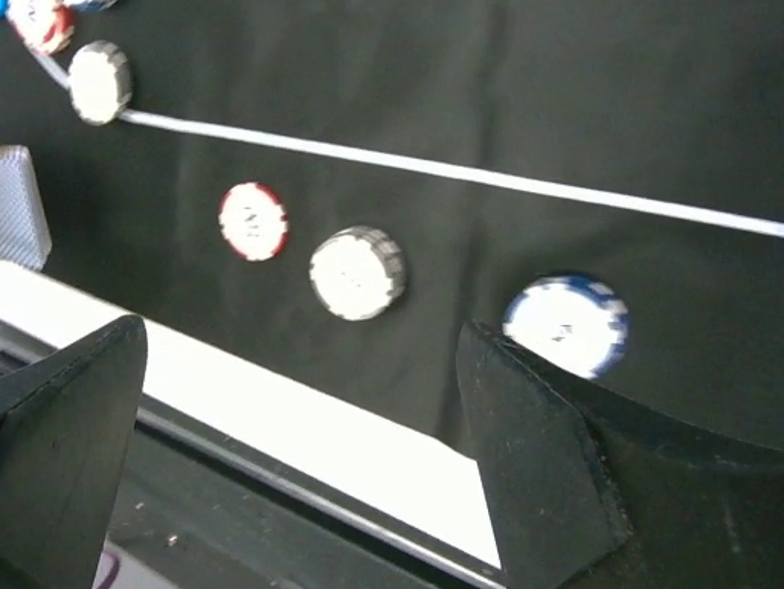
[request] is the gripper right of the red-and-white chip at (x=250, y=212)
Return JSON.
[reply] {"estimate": true}
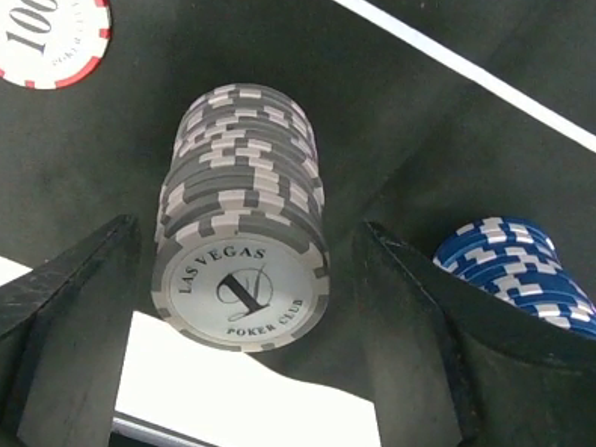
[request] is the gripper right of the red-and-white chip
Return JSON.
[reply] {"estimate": true}
